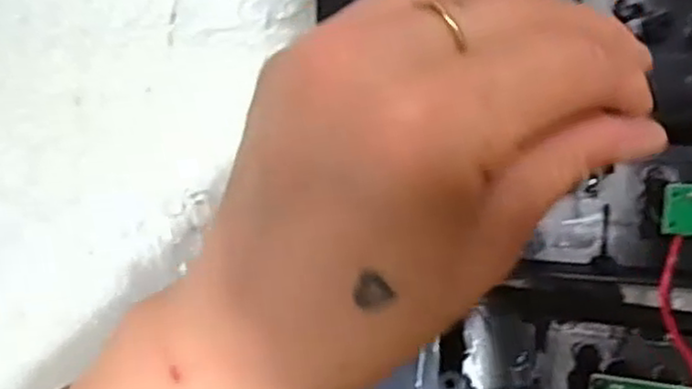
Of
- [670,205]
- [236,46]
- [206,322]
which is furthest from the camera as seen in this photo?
[236,46]

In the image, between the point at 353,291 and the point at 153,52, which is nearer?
the point at 353,291

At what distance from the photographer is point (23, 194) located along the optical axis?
0.26 metres

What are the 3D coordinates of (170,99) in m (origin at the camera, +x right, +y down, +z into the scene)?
(-0.060, -0.033, 0.251)

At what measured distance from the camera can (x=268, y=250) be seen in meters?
0.15

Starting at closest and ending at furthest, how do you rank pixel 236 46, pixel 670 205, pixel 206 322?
1. pixel 206 322
2. pixel 670 205
3. pixel 236 46

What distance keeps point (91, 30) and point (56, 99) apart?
0.090ft

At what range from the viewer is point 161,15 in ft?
0.84

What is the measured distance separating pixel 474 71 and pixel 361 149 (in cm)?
2.5

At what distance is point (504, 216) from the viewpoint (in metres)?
0.16

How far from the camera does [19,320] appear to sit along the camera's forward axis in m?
0.26

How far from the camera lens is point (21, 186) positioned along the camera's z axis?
261 mm

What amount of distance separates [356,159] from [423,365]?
12.0 centimetres

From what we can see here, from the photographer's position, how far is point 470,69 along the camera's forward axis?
0.432ft

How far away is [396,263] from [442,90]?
0.03 meters

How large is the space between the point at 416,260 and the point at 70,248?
16.0 centimetres

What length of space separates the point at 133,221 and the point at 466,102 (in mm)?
158

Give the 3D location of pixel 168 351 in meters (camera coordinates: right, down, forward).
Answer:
(-0.040, 0.035, 0.164)

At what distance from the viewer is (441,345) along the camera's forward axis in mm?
235

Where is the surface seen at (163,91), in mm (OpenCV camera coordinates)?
(-62, -35, 251)

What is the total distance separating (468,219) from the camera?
5.73 inches
